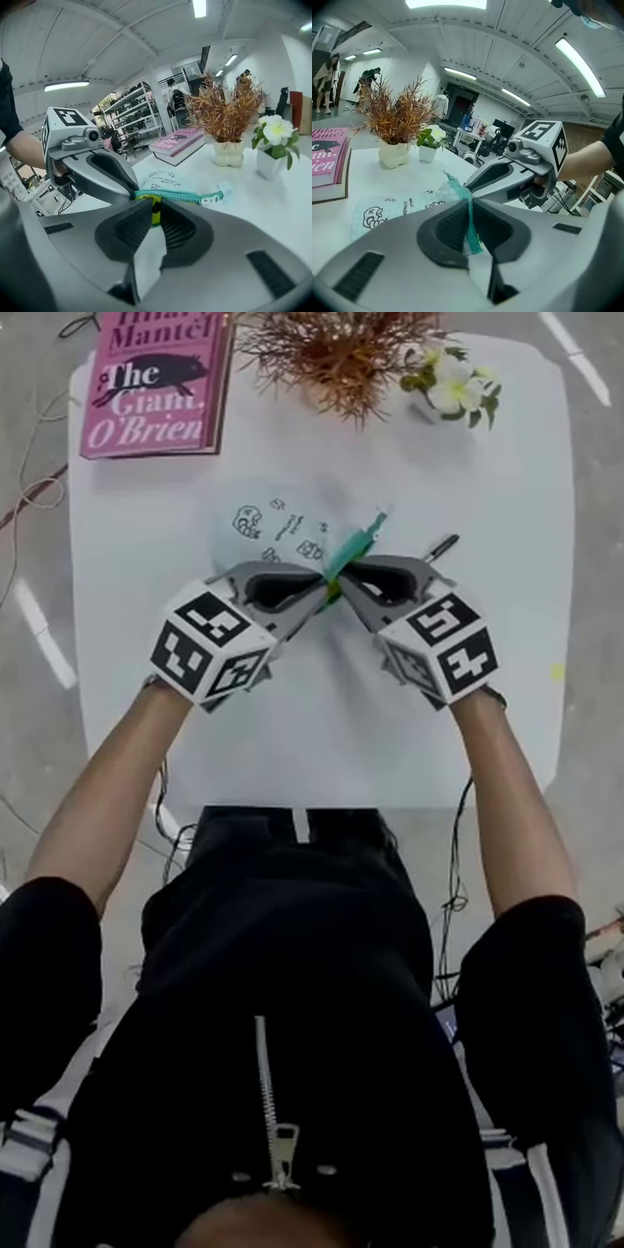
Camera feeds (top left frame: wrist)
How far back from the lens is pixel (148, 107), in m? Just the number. 2.47
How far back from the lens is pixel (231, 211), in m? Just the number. 0.13
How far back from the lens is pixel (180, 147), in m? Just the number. 0.35
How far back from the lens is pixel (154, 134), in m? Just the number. 3.25
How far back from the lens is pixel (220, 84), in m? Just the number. 0.15
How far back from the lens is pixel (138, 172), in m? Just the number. 0.40
